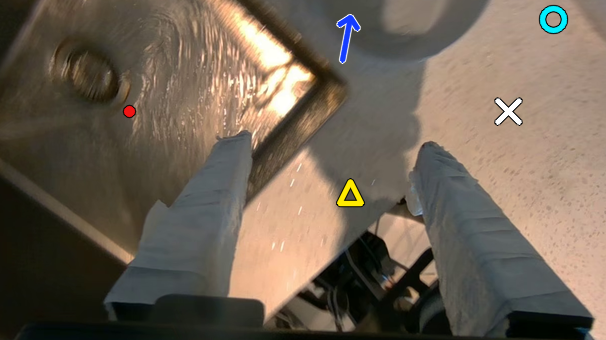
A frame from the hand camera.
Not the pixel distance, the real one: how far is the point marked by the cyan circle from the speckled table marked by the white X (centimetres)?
About 7.6 cm, straight-line.
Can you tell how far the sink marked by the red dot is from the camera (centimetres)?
Estimated at 49.4 cm.
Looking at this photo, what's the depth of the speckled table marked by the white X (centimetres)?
27.6 cm from the camera.
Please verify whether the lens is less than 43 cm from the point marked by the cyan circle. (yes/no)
Yes.
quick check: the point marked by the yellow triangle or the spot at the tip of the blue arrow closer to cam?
The spot at the tip of the blue arrow sits closer.
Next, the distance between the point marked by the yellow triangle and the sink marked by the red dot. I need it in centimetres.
Roughly 38.1 cm in a straight line.
